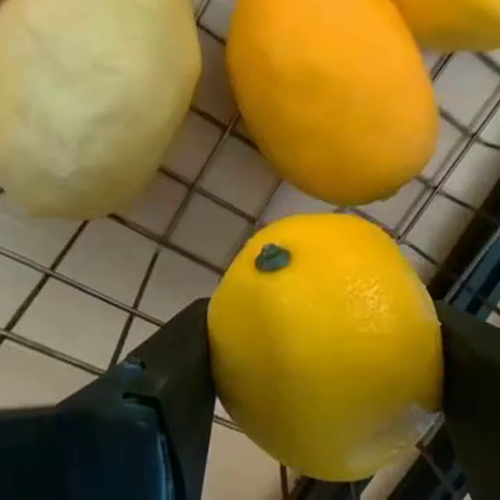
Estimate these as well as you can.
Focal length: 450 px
If the image were rotated 180 degrees, which side of the yellow lemon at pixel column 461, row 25 would the yellow fruit at pixel column 322, row 321 be on, right or left? Return JSON.

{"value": "right"}

In this photo, which way should my eyes move to go from the yellow lemon to the yellow fruit at pixel column 322, row 321, right or left? Return JSON.

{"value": "left"}

Which side of the photo, top or bottom, should a crop start from so that the yellow fruit at pixel column 322, row 321 disappears before the yellow lemon? Return JSON.

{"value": "bottom"}

